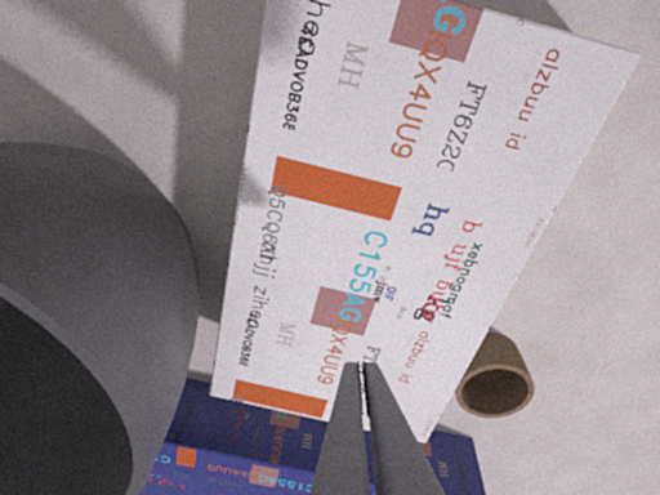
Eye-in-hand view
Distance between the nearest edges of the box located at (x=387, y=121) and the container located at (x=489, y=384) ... 1.2 cm
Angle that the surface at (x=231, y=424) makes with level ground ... 90°
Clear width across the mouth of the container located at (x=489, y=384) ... 3.4 cm
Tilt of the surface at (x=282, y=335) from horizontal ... 0°
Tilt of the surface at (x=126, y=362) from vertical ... 0°
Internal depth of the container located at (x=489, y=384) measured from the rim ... 2.3 cm
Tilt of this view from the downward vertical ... 30°
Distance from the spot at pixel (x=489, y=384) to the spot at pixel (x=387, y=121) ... 18.2 cm
